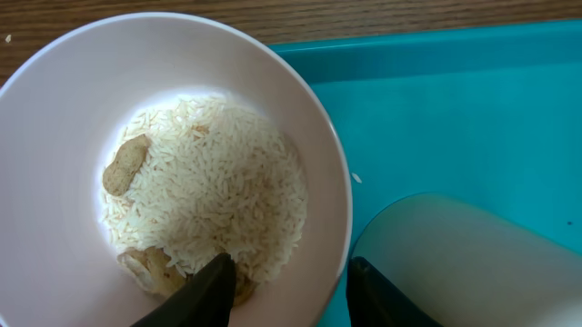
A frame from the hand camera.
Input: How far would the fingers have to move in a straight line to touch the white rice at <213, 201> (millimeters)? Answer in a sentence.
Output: Distance is 46 mm.
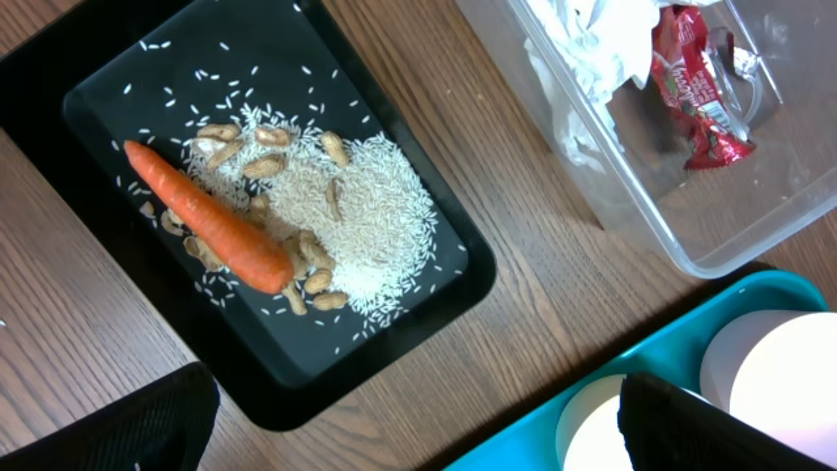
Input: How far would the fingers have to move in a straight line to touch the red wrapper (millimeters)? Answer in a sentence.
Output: Distance is 260 mm.
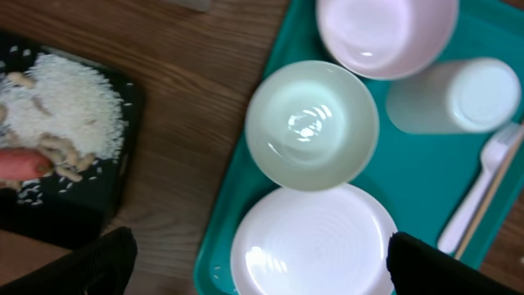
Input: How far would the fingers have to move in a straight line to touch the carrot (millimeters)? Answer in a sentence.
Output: Distance is 278 mm.
